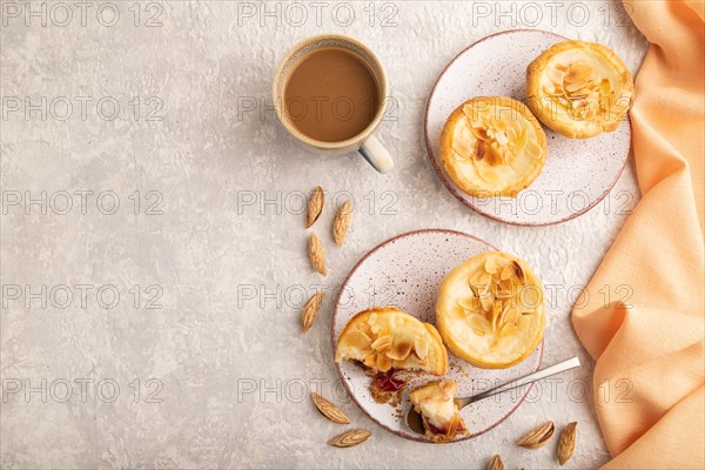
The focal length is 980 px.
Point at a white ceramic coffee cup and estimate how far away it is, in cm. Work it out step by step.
Position in the image: (364, 135)
Edges: (300, 42), (382, 172)
Size in pixels = √((382 − 300)² + (172 − 42)²) = 154 px
Actual size ≈ 11.4 cm
Distance = focal length × actual size ÷ size in pixels = 980 × 11.4 ÷ 154 = 72.5 cm
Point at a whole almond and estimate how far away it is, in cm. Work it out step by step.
Position in the image: (342, 222)
Edges: (337, 244), (347, 200)
Size in pixels = √((347 − 337)² + (244 − 200)²) = 45 px
Actual size ≈ 3.6 cm
Distance = focal length × actual size ÷ size in pixels = 980 × 3.6 ÷ 45 = 78.4 cm
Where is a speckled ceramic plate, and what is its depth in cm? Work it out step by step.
Position in the image: (416, 297)
Edges: (383, 243), (472, 436)
Size in pixels = √((472 − 383)² + (436 − 243)²) = 213 px
Actual size ≈ 16.5 cm
Distance = focal length × actual size ÷ size in pixels = 980 × 16.5 ÷ 213 = 75.9 cm
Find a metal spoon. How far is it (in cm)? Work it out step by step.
Position in the image: (501, 389)
Edges: (407, 424), (579, 360)
Size in pixels = √((579 − 407)² + (424 − 360)²) = 184 px
Actual size ≈ 14.2 cm
Distance = focal length × actual size ÷ size in pixels = 980 × 14.2 ÷ 184 = 75.6 cm
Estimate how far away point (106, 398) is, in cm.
78.0
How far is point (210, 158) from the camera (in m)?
0.788
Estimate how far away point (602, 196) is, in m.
0.766
